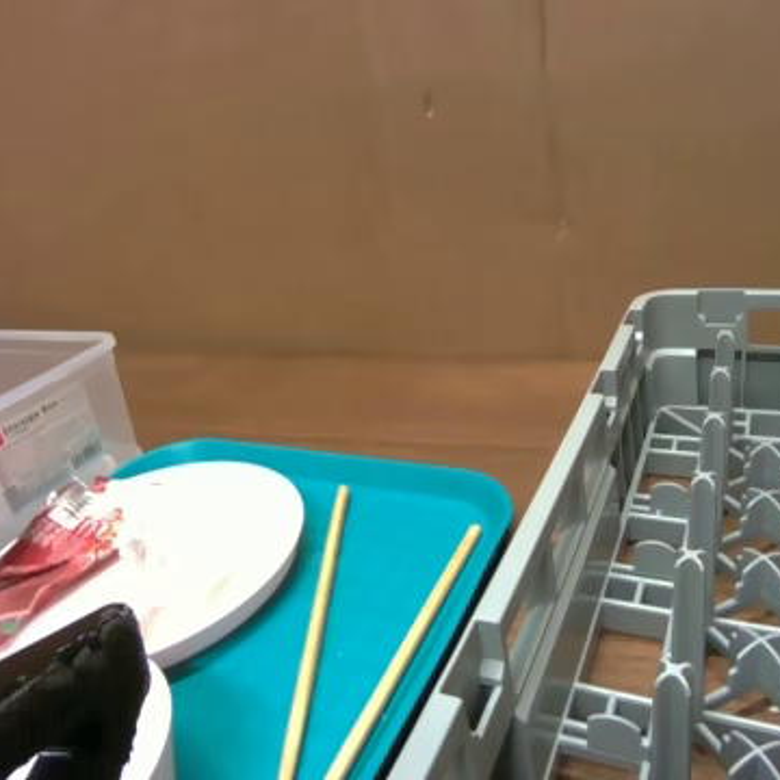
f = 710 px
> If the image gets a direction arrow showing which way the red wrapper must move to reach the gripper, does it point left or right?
right
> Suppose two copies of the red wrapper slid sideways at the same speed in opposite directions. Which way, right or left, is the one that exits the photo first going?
left
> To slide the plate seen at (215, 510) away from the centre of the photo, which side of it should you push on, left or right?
right
